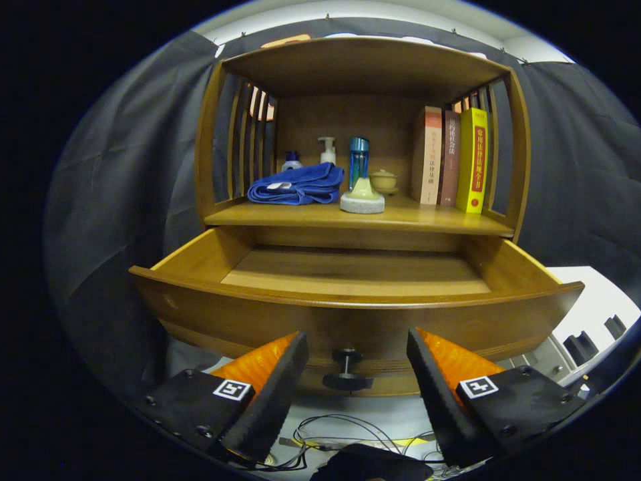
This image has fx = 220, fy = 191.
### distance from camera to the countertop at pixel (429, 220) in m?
0.314

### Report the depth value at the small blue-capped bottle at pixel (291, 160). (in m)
0.619

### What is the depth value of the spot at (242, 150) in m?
0.461

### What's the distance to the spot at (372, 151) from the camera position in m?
0.599

